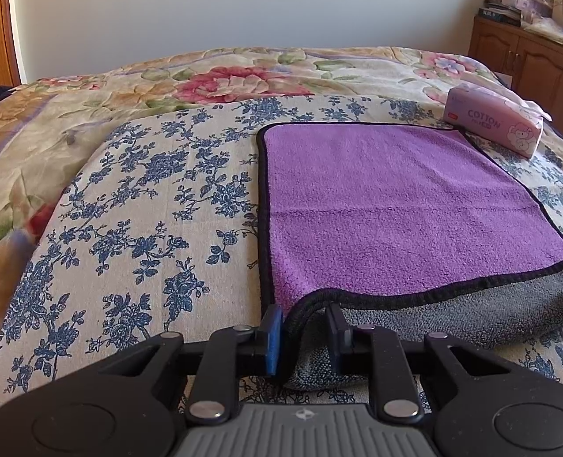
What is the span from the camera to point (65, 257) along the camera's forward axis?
0.748 feet

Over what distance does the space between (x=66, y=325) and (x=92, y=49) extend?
174.1 cm

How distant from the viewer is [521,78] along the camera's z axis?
1.17 meters

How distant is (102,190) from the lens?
0.994 ft

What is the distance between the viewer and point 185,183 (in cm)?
30.8

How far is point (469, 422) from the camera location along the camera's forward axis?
0.159ft

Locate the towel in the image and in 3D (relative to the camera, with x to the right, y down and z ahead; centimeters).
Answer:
(392, 205), at (9.4, -2.0, 26.9)

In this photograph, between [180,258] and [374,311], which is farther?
[180,258]

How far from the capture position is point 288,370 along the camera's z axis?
0.450ft

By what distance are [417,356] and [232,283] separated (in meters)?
0.14

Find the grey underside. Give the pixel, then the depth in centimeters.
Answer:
[458, 320], 16.1 centimeters

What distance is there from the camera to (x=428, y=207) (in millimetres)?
270

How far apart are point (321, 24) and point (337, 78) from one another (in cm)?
100.7

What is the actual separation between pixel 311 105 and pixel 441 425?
0.48m

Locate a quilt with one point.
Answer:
(233,77)

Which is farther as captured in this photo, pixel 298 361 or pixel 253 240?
pixel 253 240

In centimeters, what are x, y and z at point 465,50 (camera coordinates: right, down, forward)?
(106.8, -107.9, 152.3)

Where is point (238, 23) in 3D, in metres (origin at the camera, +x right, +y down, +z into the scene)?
(-0.230, -1.006, 1.381)

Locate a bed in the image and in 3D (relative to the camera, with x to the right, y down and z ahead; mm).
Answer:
[136,214], at (-128, -13, 270)

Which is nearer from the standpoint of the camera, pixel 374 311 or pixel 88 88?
pixel 374 311

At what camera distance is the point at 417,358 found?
0.09m
